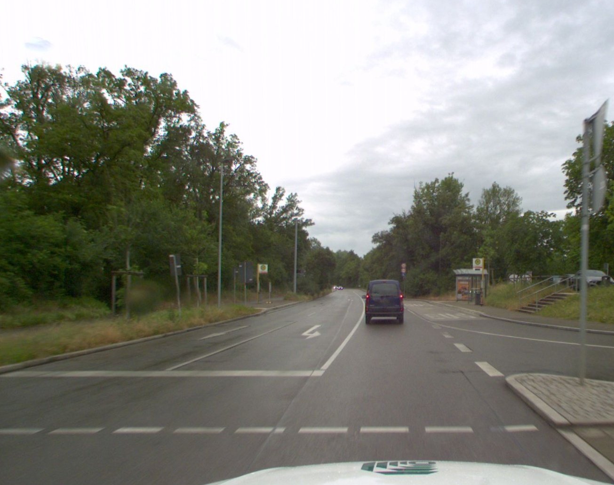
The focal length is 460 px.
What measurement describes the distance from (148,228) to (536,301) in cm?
2463

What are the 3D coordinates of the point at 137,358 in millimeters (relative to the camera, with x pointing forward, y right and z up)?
(10734, -3595, -2557)

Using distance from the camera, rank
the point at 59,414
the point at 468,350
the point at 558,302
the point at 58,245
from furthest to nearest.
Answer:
1. the point at 58,245
2. the point at 558,302
3. the point at 468,350
4. the point at 59,414

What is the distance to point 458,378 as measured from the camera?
272 inches

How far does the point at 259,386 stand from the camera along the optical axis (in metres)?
7.13

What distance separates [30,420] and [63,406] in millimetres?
648

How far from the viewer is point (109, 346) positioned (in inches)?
503

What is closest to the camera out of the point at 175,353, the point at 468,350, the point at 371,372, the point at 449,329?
the point at 371,372

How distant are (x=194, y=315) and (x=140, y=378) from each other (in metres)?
11.6

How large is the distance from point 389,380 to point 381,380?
15 centimetres

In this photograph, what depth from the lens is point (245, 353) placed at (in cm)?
1087

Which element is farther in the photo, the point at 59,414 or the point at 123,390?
the point at 123,390

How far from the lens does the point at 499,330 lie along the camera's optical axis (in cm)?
1418

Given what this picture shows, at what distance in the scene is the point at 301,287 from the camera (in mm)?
55489

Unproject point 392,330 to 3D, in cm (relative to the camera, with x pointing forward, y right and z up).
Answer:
(1526, 301, -297)

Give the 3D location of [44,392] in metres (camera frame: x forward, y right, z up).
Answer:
(7.47, -3.80, -2.23)

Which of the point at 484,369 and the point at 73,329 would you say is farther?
the point at 73,329

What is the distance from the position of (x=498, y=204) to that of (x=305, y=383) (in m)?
54.2

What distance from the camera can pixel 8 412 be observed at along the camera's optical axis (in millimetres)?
6063

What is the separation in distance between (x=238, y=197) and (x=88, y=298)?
38945 millimetres

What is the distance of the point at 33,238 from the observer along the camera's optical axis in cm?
2272

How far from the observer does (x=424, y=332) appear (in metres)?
14.1

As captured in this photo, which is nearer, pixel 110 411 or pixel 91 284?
pixel 110 411
